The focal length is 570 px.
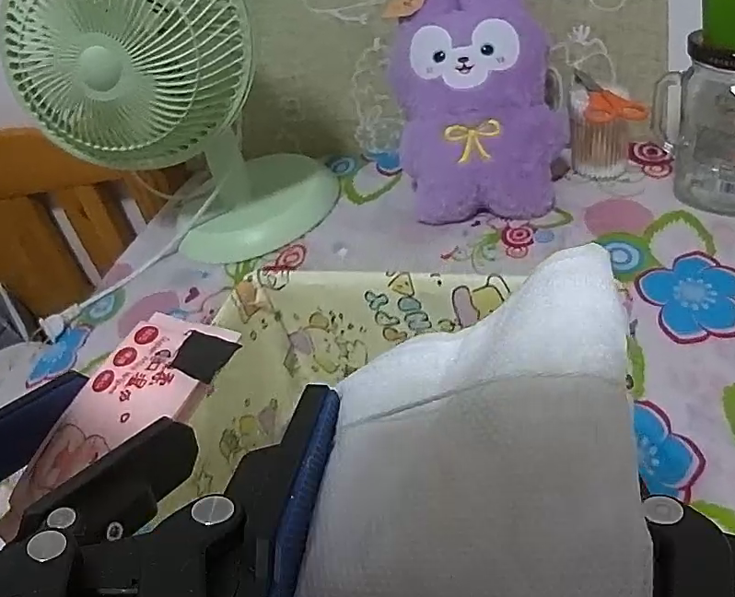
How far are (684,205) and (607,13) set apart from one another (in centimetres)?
19.3

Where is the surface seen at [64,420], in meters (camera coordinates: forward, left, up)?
(0.152, 0.092, -0.038)

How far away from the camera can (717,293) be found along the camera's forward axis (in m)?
0.34

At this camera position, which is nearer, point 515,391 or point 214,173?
point 515,391

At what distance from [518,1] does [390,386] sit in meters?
0.42

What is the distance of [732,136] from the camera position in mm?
345

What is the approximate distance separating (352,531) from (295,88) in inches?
22.14

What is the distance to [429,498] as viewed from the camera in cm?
8.1

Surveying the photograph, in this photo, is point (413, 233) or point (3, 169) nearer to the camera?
point (413, 233)

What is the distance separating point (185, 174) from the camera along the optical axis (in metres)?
0.67

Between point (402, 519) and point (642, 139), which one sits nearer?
point (402, 519)

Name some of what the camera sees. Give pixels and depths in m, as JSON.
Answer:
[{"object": "basket", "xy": [367, 320], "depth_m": 0.290}, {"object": "white soft tissue pack", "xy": [495, 474], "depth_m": 0.079}]

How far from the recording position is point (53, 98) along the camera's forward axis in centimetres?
37.7

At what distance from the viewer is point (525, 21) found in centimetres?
41.5

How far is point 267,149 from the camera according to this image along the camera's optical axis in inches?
25.05

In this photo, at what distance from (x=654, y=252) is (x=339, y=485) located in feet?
1.20

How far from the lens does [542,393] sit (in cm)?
8.5

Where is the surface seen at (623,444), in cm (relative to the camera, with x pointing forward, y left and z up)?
(7.4, -3.6, -2.2)
